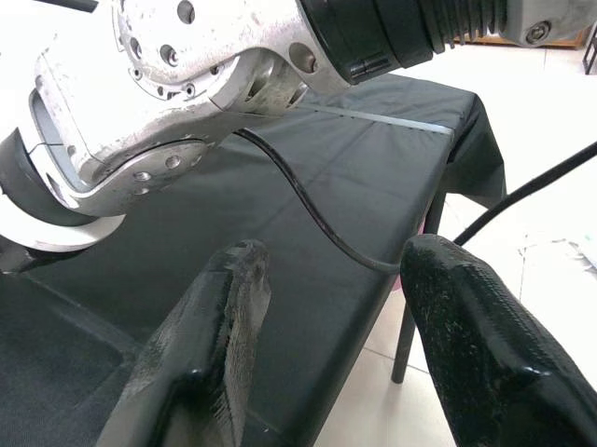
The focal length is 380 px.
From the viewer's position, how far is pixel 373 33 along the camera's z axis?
95mm

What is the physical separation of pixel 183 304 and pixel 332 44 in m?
0.071

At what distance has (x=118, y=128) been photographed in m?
0.124

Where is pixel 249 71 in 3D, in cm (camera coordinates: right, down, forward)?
(-1.4, -4.2, 10.5)

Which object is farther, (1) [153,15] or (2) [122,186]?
(2) [122,186]

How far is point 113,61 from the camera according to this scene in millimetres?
118

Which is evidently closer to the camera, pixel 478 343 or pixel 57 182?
pixel 478 343

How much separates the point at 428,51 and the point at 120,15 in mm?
89

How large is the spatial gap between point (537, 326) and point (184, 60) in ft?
0.341

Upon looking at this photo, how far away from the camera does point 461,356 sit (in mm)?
68

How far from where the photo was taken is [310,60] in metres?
0.100

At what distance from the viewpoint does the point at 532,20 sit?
8.8cm

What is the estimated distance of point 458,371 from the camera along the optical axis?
0.228 ft

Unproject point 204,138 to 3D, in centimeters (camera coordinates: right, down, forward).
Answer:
(-3.3, -2.9, 13.1)

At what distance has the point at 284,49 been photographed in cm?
9.5

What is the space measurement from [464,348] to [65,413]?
0.203m

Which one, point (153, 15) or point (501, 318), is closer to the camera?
point (501, 318)
